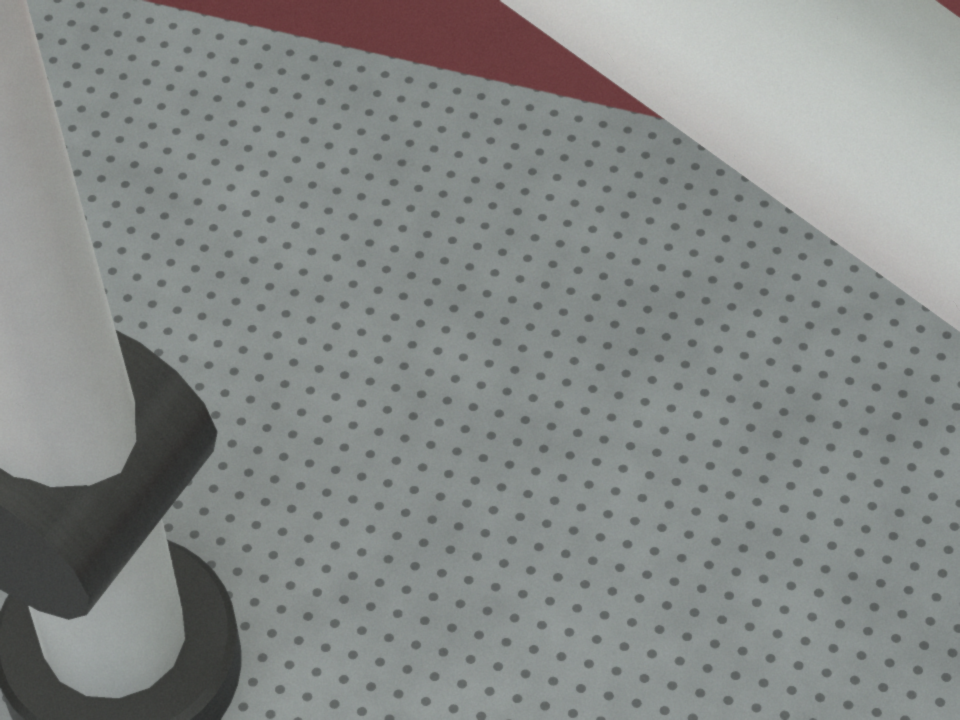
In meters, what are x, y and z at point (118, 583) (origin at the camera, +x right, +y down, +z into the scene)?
(-0.162, 0.100, 1.333)

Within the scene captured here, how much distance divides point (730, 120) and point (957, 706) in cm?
71.4

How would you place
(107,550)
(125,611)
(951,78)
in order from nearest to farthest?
(951,78), (107,550), (125,611)

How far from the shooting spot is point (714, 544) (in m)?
1.50

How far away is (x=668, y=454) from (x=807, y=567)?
3.74 inches

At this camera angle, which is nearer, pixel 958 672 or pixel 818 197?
pixel 818 197

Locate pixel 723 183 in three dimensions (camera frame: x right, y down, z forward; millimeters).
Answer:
(133, -96, 1620)

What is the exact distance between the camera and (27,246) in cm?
112.8

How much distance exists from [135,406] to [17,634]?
0.21 metres

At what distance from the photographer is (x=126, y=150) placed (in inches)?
64.63

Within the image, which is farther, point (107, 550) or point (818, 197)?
point (107, 550)

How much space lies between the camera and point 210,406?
5.078ft

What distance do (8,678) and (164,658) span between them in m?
0.08

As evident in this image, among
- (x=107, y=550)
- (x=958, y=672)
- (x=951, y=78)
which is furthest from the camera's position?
(x=958, y=672)

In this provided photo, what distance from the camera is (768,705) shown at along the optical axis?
144.6cm

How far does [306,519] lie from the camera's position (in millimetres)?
1509

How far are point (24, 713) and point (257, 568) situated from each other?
14.6 cm

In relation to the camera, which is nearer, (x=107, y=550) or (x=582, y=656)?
(x=107, y=550)

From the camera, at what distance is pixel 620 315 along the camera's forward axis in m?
1.57

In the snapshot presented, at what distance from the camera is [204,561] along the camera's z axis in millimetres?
1461

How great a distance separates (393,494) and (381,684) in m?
0.11

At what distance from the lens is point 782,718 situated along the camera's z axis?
56.75 inches

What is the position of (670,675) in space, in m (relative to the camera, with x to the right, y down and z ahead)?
(0.093, 0.154, 1.456)
